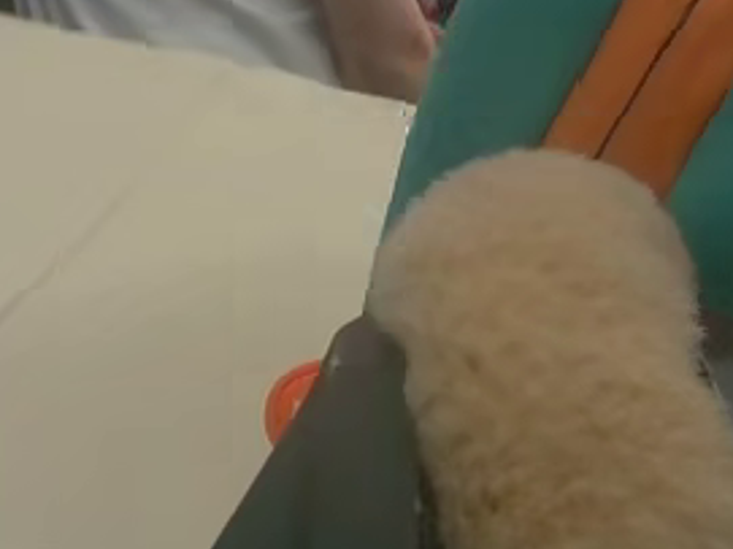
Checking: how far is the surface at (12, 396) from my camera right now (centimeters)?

37.2 centimeters

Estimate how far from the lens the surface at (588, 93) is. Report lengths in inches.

4.3 inches

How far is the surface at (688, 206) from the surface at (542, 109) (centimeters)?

1.8 centimeters

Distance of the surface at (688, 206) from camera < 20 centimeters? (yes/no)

yes

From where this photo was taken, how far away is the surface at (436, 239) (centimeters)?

7.8 centimeters

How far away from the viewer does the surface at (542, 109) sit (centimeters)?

11.1 centimeters

